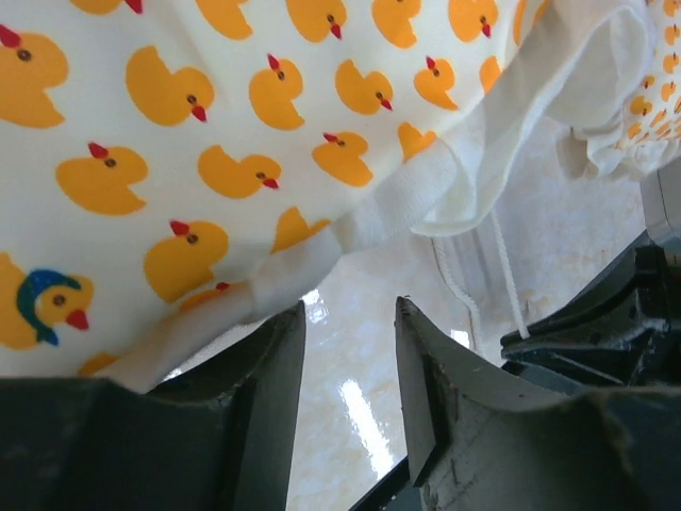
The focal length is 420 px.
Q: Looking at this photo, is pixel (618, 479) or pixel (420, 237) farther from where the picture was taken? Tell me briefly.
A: Between pixel (420, 237) and pixel (618, 479), the one that lies farther from the camera is pixel (420, 237).
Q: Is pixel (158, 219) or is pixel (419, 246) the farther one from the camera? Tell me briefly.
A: Looking at pixel (158, 219) and pixel (419, 246), the one further back is pixel (419, 246).
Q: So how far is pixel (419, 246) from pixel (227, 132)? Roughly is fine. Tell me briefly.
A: The estimated distance from pixel (227, 132) to pixel (419, 246) is 0.21 metres.
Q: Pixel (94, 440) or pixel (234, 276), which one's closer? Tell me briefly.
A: Out of pixel (234, 276) and pixel (94, 440), closest to the camera is pixel (94, 440).
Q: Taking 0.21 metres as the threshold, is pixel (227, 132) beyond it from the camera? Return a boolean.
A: false
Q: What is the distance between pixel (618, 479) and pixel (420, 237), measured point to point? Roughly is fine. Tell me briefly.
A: Measured point to point, pixel (618, 479) and pixel (420, 237) are 0.26 metres apart.
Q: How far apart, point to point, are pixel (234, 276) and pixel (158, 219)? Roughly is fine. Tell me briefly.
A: Straight-line distance, pixel (234, 276) to pixel (158, 219): 0.02 metres.
